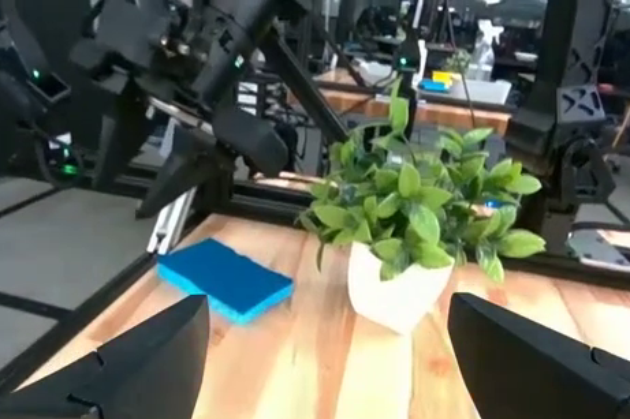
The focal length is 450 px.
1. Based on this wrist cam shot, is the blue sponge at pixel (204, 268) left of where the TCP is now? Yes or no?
yes
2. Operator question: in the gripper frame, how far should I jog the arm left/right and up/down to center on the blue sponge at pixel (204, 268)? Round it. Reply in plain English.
Shift 9 cm to the left and 10 cm down.
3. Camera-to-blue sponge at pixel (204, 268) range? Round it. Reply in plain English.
That's 38 cm.
